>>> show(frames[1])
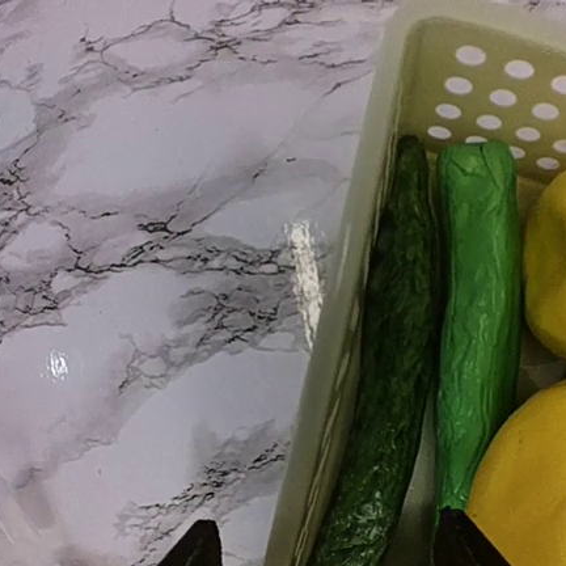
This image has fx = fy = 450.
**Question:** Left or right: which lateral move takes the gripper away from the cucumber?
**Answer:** Left

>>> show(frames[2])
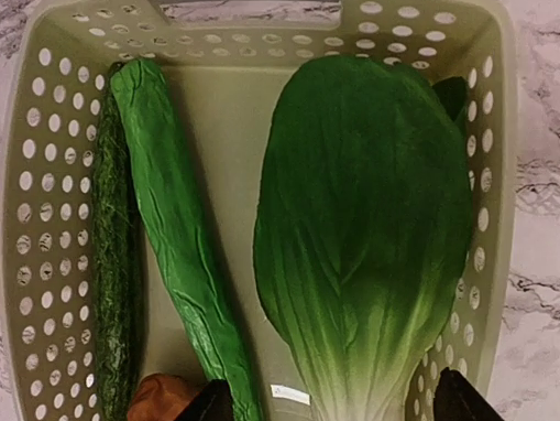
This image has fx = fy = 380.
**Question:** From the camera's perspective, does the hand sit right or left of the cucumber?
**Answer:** Right

